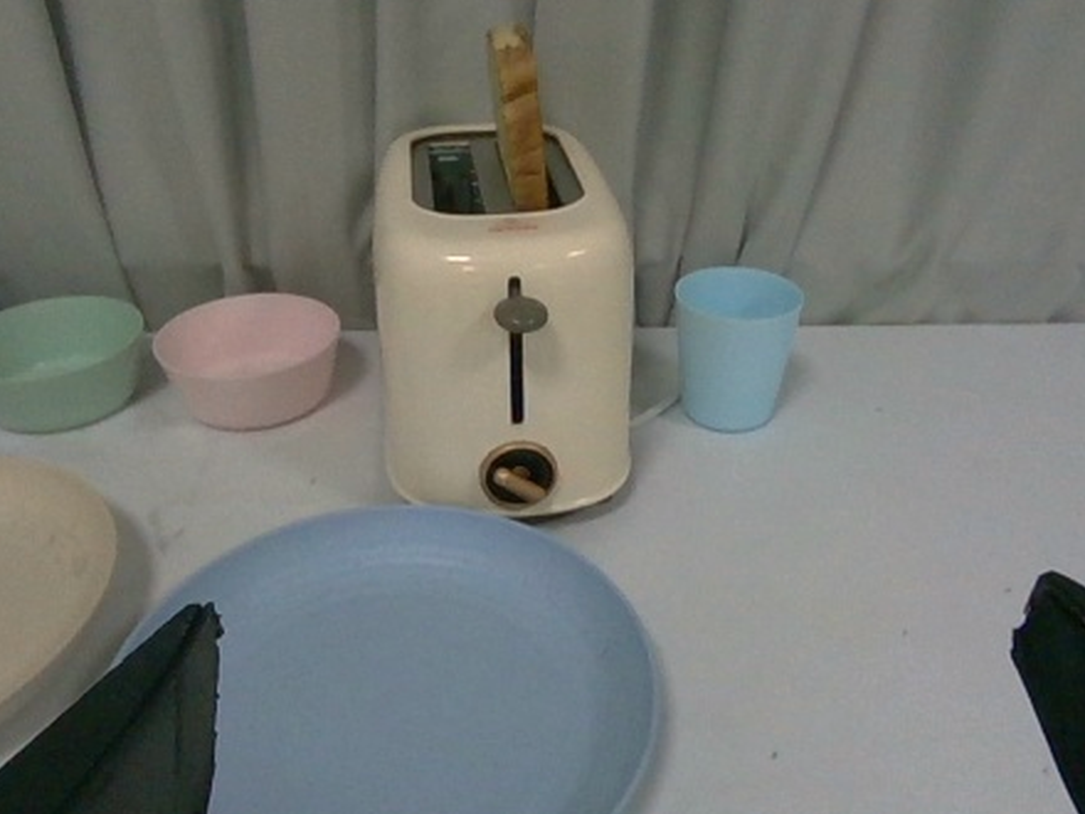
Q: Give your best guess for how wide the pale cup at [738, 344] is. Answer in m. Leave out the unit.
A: 0.067
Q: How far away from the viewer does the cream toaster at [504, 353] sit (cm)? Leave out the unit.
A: 47.3
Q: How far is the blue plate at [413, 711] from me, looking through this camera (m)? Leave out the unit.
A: 0.420
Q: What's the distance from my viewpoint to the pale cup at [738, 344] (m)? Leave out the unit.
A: 0.581
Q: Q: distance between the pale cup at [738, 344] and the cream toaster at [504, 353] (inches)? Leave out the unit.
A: 7.0
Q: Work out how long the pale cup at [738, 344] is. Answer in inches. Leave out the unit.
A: 4.2
